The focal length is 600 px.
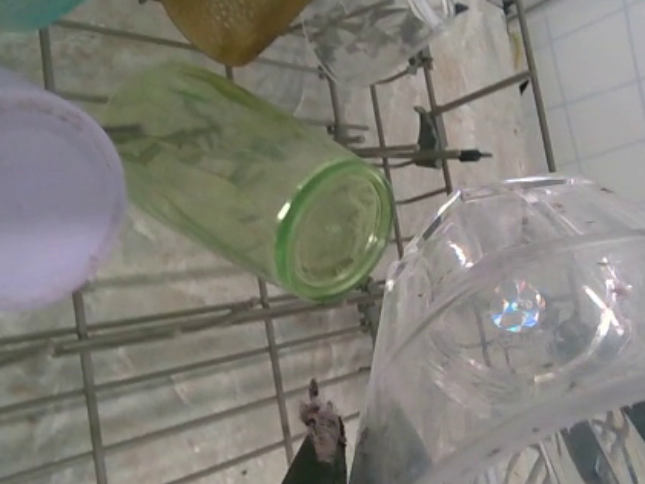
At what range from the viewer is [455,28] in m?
0.648

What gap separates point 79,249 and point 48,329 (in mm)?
156

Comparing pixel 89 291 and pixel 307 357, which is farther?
pixel 307 357

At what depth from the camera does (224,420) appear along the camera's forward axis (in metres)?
0.367

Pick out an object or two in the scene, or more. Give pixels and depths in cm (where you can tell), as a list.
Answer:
- clear cup (585, 329)
- green cup (249, 174): 24.3 cm

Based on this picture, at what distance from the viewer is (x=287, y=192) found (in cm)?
22.8

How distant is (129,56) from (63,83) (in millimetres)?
48

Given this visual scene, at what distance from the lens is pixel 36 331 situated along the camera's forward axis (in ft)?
1.002

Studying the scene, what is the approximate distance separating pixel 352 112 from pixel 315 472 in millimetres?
420

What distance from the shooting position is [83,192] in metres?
0.173

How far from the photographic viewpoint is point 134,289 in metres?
0.346

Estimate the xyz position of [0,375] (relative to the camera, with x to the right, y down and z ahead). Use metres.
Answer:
(-0.152, 0.063, 0.292)

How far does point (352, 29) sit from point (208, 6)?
10.7 cm

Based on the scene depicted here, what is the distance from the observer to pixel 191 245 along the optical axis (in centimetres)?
37.6

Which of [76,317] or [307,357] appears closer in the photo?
[76,317]

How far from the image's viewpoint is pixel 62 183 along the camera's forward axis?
0.549 feet

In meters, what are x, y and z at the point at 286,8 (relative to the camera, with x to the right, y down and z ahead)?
(-0.019, -0.124, 0.320)
